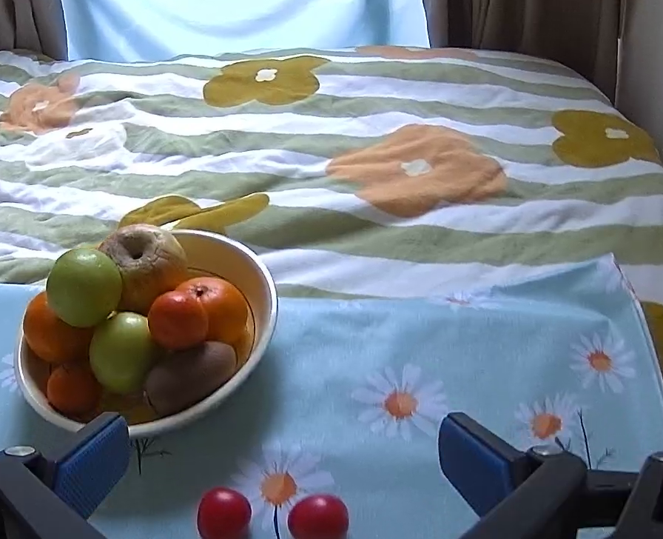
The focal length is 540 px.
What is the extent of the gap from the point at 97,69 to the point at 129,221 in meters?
0.63

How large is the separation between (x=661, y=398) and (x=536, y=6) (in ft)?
4.13

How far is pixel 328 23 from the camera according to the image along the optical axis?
4.956ft

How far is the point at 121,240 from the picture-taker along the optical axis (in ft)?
1.26

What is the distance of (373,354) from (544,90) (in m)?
0.95

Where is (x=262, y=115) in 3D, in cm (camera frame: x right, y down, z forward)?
(-13.2, -30.2, 104.9)

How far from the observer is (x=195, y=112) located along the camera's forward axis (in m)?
1.09

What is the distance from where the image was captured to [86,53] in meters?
1.60

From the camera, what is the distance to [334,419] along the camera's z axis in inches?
13.60

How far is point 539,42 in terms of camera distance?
1.32m

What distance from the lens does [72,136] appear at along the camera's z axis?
1058 mm

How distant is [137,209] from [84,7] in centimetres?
107.8

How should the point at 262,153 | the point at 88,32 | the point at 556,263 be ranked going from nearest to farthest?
the point at 556,263, the point at 262,153, the point at 88,32

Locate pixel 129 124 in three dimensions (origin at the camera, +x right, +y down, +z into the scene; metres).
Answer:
(-0.410, -0.301, 1.054)

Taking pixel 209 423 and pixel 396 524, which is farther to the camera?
pixel 209 423

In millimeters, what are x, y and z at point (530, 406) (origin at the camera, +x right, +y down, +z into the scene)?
(133, 89, 342)

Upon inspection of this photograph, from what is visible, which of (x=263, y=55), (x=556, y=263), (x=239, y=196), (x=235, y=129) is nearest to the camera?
(x=556, y=263)

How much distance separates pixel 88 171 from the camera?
0.96m

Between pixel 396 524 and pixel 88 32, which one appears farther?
pixel 88 32

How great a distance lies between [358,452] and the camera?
32.6 cm

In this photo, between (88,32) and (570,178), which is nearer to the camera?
(570,178)

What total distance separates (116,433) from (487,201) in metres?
0.76

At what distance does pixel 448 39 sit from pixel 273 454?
4.522 feet
